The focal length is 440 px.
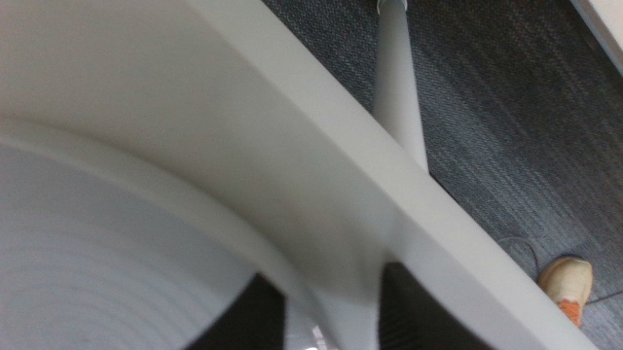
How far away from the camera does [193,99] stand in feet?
0.33

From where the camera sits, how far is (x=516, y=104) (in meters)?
0.79

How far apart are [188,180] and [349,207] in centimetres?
4.2

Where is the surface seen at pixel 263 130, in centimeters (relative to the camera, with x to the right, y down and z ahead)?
(-1.0, -1.1, 10.3)

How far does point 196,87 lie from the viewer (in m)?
0.10

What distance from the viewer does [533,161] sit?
839mm

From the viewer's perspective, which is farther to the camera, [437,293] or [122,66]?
[437,293]

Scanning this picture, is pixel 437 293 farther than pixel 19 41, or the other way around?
pixel 437 293

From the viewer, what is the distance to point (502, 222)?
91.8cm

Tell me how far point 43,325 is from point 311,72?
0.413ft

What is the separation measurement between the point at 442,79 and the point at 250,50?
74.7cm

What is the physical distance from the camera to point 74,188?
11.7 cm

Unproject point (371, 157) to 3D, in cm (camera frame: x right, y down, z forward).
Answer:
(1.6, -0.5, 10.7)

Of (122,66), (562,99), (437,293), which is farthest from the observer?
(562,99)

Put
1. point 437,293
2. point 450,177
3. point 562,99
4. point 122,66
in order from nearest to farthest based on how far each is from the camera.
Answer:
point 122,66
point 437,293
point 562,99
point 450,177

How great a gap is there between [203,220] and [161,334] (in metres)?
0.05

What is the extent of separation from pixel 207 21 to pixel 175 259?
66mm

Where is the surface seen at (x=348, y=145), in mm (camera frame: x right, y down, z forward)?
(10, -8, 104)

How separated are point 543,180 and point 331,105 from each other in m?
0.88

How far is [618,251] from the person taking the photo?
35.97 inches

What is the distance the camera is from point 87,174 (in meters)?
0.11

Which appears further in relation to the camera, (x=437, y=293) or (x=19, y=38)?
(x=437, y=293)

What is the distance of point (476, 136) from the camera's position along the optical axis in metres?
0.83
